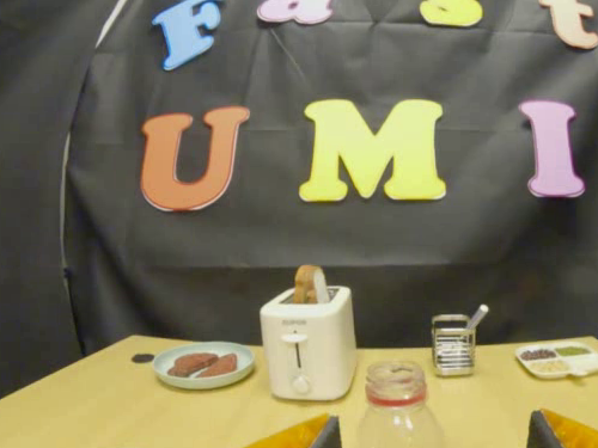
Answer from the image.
Query: Tell me the distance from the viewpoint to pixel <591, 310>.
Result: 75.9 cm.
Query: Range to pixel <301, 318>?
Result: 54.1 cm.
Query: Which one is more in the foreground, pixel <494, 305> or pixel <257, 110>?
Result: Pixel <494, 305>.
Query: How far from the camera would you say pixel <140, 342> is?
Result: 93.3 cm.
Query: What's the depth of pixel <251, 195> in this frame?
Result: 97.3 cm.
Query: How far from the camera would you say pixel <282, 356> is?
Result: 54.7 cm.
